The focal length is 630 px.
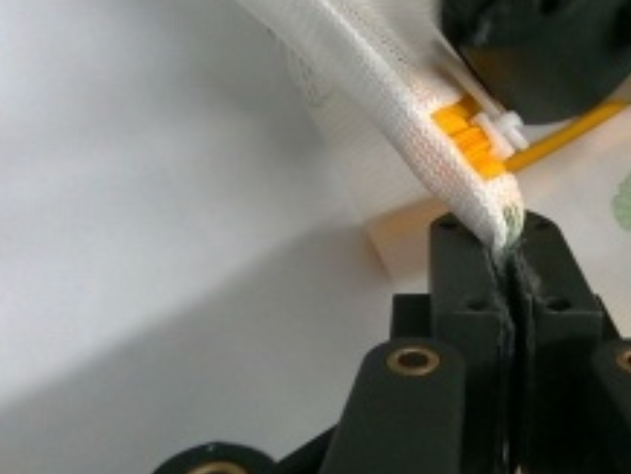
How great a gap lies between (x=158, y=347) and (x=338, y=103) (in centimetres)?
6.9

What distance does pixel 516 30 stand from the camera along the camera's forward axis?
0.09 metres

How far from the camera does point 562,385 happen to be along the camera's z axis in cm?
7.4

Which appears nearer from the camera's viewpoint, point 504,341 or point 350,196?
point 504,341

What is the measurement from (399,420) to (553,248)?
0.140ft

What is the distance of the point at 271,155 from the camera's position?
0.465 feet

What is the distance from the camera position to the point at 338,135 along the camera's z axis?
0.486 feet

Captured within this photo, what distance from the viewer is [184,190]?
130 mm

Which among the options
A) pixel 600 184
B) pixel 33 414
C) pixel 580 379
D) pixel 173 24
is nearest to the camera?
pixel 580 379

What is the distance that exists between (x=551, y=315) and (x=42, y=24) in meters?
0.11

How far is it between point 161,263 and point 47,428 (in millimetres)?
33

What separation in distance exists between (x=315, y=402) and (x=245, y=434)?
1.5 centimetres

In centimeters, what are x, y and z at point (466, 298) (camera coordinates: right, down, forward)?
(1.9, 0.8, 7.9)

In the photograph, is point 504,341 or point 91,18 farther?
point 91,18

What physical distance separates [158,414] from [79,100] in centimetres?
6.1

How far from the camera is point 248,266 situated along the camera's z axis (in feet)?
0.42

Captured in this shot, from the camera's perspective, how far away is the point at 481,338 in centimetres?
7.5

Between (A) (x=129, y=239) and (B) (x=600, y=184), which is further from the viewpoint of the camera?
(B) (x=600, y=184)

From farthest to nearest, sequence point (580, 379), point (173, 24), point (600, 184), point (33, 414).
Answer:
point (600, 184) → point (173, 24) → point (33, 414) → point (580, 379)

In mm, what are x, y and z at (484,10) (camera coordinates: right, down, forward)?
(24, -33, 88)

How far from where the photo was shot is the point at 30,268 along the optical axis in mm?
112

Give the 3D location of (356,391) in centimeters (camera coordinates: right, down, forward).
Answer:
(0.4, 1.6, 6.6)

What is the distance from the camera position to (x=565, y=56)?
8.9cm
